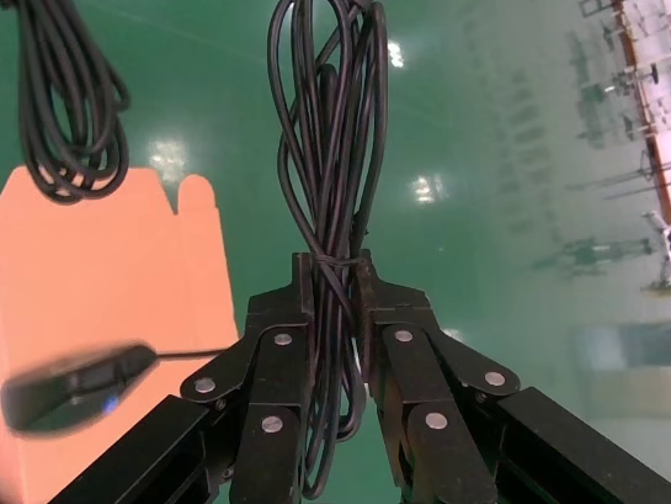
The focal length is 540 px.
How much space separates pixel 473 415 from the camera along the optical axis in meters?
0.101

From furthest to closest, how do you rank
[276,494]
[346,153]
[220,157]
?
[220,157] → [346,153] → [276,494]

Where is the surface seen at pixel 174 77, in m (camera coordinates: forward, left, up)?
(0.670, 0.205, 0.221)

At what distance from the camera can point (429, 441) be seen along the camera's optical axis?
8.4 cm

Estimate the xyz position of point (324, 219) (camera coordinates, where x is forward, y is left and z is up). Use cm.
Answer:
(14.3, 0.3, 0.8)

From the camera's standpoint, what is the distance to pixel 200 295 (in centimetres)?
55.0

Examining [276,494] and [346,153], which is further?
[346,153]

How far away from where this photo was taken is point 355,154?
0.141m

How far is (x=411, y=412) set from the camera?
9.1 centimetres

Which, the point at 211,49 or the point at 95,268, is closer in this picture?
the point at 95,268

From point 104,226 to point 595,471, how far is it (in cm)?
47.6

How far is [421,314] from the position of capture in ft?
0.408

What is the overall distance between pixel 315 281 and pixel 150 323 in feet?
1.304

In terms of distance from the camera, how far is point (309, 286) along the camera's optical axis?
139 mm

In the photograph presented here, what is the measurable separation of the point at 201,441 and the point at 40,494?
405mm

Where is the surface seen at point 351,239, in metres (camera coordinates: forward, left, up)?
(0.148, -0.004, 0.003)

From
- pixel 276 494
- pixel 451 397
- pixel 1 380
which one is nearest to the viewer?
pixel 276 494

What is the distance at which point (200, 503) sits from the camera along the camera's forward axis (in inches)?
3.61

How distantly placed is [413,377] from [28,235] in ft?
1.396

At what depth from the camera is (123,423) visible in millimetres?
463

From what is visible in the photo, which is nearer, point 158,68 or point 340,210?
point 340,210

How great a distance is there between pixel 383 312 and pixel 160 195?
0.459 m

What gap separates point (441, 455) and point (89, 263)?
1.470 feet
